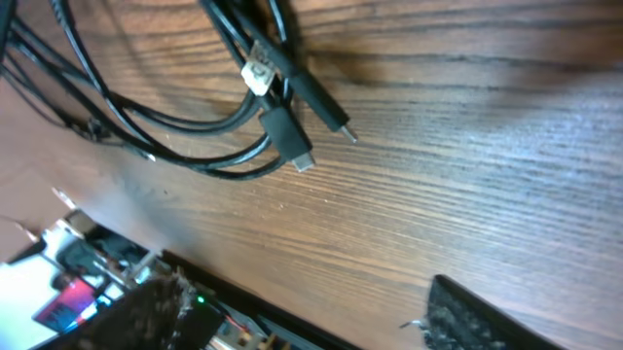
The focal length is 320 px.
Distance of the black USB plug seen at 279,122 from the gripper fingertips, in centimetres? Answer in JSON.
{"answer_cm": 6.0}
